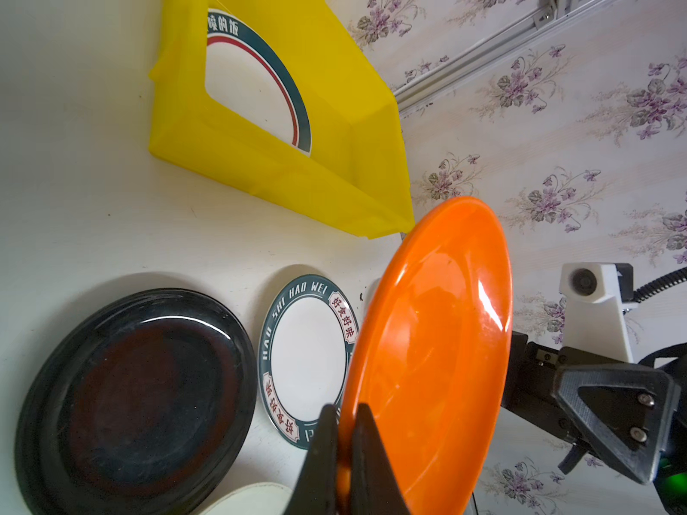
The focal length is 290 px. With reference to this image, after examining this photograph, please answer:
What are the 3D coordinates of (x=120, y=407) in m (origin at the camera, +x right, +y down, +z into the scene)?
(-0.151, 0.095, 0.198)

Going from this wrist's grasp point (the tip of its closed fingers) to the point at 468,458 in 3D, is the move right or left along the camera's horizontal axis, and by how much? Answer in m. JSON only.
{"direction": "right", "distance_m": 0.069}

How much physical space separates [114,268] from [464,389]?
0.819 feet

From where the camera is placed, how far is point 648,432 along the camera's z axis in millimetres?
180

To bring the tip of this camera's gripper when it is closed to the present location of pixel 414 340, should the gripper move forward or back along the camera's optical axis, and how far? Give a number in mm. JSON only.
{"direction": "forward", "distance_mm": 40}

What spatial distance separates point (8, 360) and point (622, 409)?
0.380 m

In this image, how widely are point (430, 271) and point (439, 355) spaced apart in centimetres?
4.5

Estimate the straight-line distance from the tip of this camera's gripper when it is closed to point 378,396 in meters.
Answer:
0.029

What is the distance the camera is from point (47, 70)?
0.206 m

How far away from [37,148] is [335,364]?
0.336 metres

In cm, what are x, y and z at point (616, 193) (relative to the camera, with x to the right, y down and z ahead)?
(50.4, -11.0, 52.6)

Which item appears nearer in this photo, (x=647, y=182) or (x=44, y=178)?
(x=44, y=178)

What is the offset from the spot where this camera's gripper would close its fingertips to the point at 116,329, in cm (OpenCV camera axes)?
(-15.2, -0.5, 10.0)

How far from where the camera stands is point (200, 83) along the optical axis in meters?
0.190

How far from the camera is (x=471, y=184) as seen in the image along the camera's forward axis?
25.84 inches

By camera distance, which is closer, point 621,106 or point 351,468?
point 351,468

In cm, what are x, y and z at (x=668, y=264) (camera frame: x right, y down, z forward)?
(56.7, 1.1, 49.7)

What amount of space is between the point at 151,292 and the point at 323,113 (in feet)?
1.262

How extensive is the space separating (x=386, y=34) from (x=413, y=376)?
1.922ft

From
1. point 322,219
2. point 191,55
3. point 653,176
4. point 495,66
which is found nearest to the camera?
point 191,55

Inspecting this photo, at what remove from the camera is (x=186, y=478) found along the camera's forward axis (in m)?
0.214

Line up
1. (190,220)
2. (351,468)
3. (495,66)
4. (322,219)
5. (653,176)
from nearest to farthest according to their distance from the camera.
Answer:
(351,468)
(190,220)
(322,219)
(653,176)
(495,66)

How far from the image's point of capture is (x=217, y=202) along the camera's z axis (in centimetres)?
29.5

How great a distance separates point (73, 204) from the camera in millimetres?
203

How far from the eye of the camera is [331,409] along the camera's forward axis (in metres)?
0.089

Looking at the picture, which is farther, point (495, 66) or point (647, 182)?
point (495, 66)

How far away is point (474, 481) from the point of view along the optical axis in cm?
15.7
